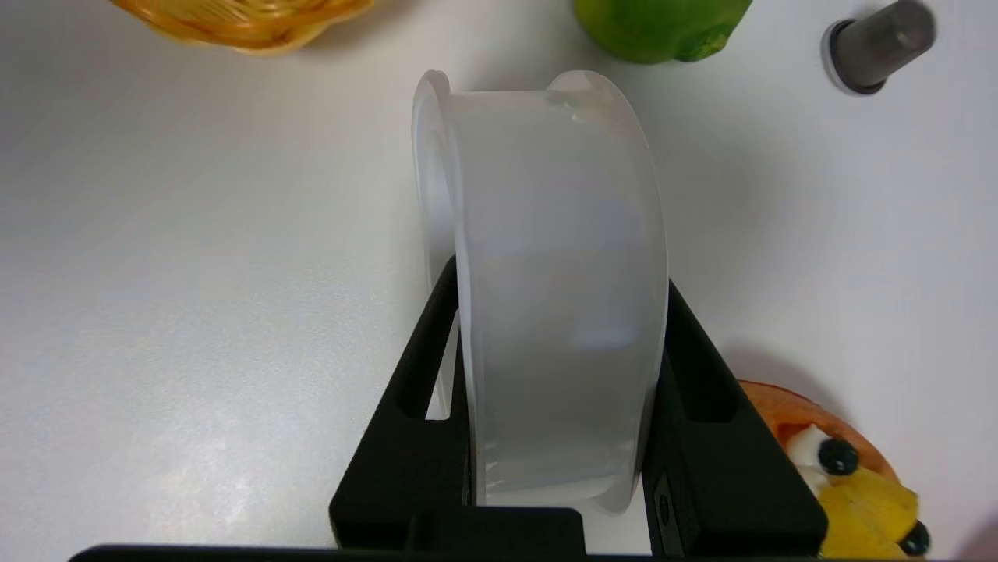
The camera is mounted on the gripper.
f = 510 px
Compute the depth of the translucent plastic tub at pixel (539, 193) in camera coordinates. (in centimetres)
8.2
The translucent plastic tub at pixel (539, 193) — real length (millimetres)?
78
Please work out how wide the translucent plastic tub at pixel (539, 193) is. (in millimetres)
34
